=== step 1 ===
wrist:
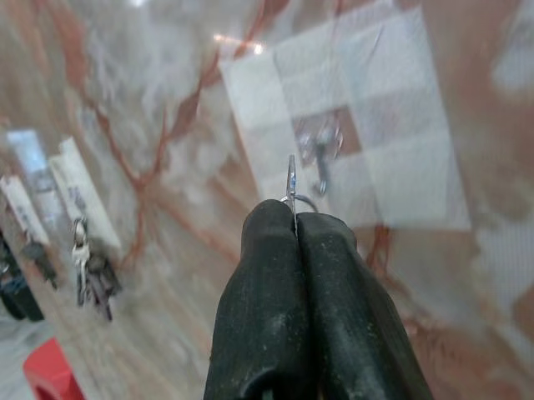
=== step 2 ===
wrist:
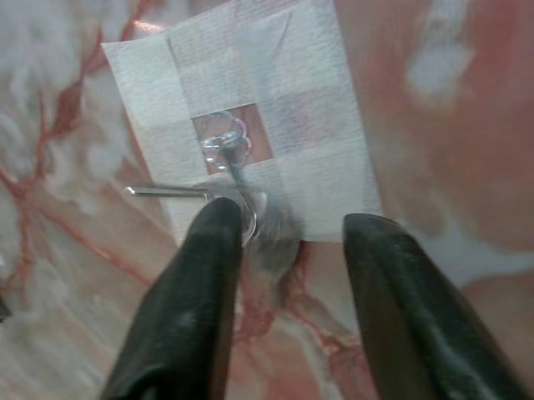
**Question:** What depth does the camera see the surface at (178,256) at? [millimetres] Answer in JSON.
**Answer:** {"result_mm": 73}

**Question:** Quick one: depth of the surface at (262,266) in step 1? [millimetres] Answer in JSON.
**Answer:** {"result_mm": 66}

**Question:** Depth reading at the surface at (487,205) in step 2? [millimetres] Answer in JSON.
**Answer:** {"result_mm": 107}

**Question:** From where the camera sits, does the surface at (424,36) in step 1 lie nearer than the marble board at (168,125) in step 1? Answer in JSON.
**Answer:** {"result": true}

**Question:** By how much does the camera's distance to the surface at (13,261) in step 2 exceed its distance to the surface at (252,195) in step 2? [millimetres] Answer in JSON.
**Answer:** {"result_mm": 127}

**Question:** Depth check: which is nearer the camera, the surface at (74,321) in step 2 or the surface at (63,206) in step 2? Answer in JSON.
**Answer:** {"result": "surface at (63,206) in step 2"}

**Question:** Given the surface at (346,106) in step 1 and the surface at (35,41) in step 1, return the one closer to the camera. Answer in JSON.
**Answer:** {"result": "surface at (346,106) in step 1"}

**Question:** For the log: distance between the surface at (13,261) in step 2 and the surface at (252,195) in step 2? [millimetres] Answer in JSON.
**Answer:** {"result_mm": 239}

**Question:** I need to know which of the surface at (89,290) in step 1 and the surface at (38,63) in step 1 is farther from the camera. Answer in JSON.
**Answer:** {"result": "surface at (89,290) in step 1"}

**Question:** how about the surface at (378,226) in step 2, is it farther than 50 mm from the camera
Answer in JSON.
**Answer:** {"result": true}

